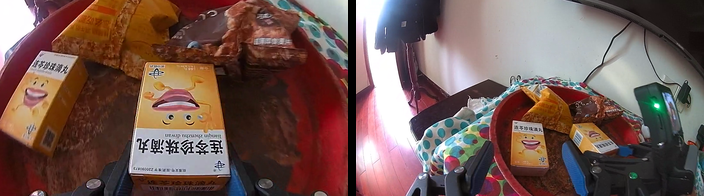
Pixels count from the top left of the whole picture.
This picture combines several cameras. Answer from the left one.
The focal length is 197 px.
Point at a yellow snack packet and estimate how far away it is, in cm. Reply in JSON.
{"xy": [115, 28], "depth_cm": 14.9}
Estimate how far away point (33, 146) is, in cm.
10.9
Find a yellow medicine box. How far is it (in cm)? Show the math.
Pixel: (179, 122)
Edge pixels: (135, 123), (224, 128)
Apparent size = sqrt((224 - 135)^2 + (128 - 123)^2) = 89 px
Actual size ≈ 5.0 cm
Distance from the camera = focal length * actual size / apparent size = 197 * 5.0 / 89 = 11.1 cm
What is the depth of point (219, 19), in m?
0.138
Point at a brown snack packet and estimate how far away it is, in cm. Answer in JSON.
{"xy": [256, 37], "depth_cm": 12.4}
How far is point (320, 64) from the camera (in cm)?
15.6
